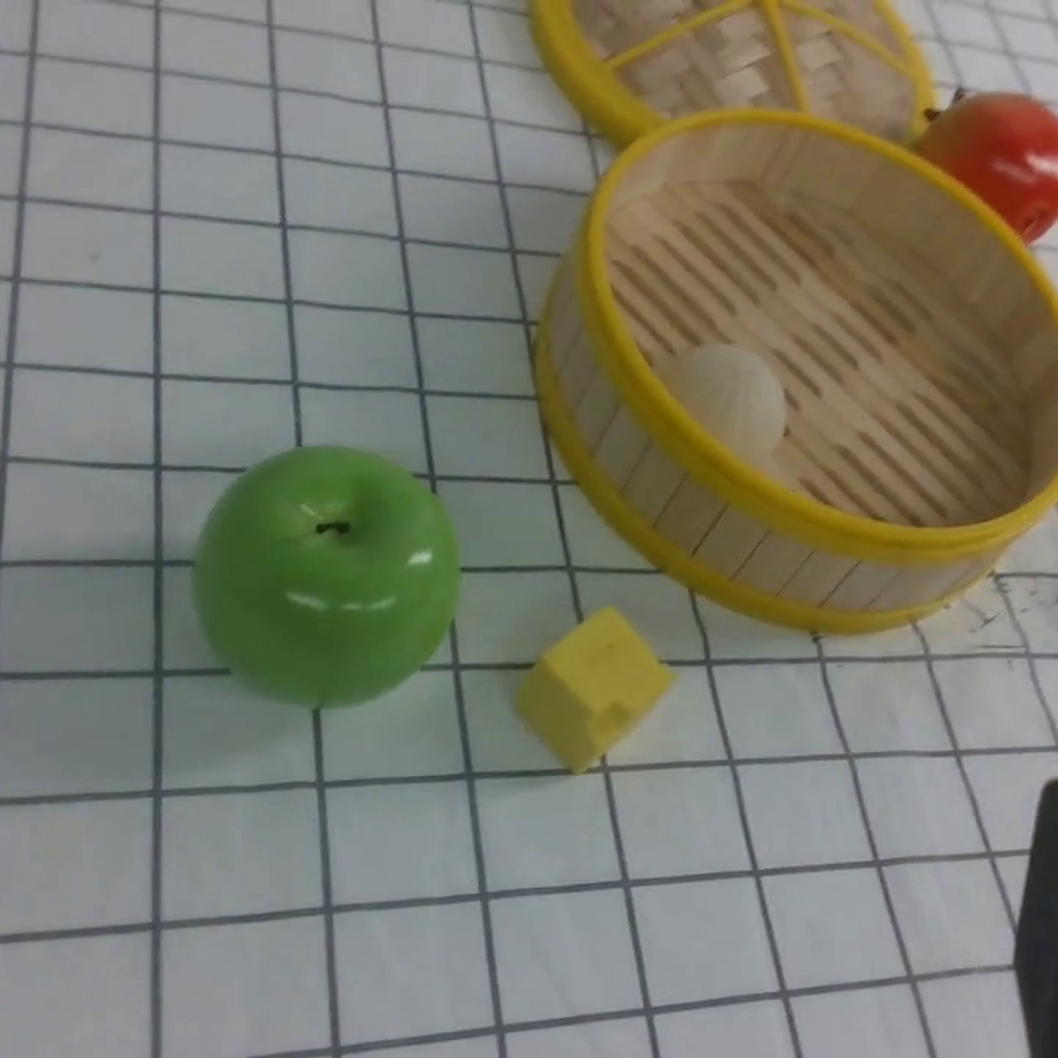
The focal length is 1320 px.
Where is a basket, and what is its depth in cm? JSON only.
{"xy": [785, 240], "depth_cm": 60.4}
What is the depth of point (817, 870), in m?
0.46
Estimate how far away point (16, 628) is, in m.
0.41
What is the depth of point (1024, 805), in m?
0.51
